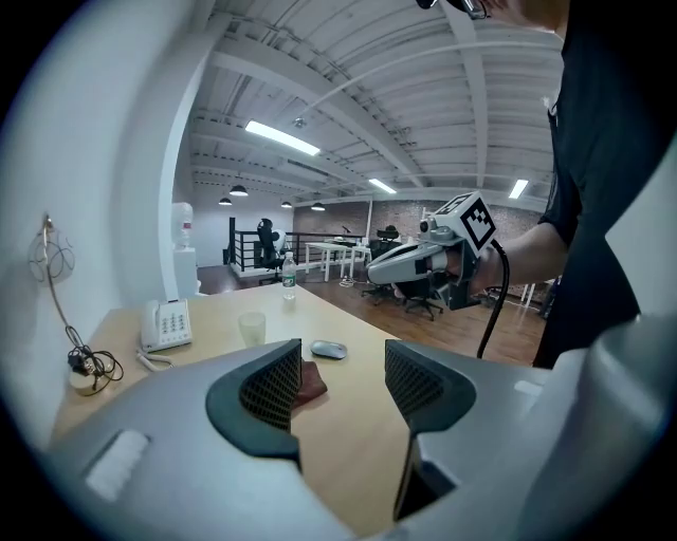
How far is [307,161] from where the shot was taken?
11.175 feet

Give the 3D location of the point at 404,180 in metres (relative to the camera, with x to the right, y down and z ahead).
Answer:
(1.921, -2.608, 4.252)

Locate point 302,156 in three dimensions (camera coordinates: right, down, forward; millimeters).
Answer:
(-899, -2595, 3267)

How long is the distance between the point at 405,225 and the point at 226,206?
19.840ft

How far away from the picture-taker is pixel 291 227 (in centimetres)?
618.1

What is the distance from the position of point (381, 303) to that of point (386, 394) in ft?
7.948

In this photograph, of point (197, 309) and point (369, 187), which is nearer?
point (197, 309)

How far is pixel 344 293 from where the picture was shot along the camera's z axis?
297.8 cm

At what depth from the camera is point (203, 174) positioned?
3.845 meters

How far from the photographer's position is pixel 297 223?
19.290 ft

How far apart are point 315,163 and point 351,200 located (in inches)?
74.42

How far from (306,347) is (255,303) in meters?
0.367

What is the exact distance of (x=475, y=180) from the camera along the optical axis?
313.7 cm

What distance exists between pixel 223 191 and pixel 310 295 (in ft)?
19.915

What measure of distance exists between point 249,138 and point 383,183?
3.239m

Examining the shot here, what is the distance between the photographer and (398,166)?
3.048 meters

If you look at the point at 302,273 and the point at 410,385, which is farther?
the point at 302,273

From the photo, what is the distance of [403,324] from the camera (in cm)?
201.1

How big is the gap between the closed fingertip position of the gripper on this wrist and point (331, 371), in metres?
0.345

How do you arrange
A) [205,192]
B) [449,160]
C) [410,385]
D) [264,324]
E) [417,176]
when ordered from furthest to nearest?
[205,192] → [417,176] → [449,160] → [264,324] → [410,385]

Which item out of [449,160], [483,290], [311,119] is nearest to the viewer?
[483,290]

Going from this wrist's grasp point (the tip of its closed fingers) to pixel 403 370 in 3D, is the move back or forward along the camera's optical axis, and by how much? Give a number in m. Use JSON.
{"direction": "back", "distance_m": 0.036}

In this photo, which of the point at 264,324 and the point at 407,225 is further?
the point at 407,225

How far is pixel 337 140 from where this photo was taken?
2.778 metres

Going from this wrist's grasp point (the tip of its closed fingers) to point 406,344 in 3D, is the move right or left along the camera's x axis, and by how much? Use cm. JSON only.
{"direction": "right", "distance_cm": 3.0}

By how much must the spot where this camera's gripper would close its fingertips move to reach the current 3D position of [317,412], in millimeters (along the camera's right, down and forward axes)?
(-54, 244, 147)

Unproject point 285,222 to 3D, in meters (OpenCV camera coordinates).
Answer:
(-2.174, -1.764, 5.982)
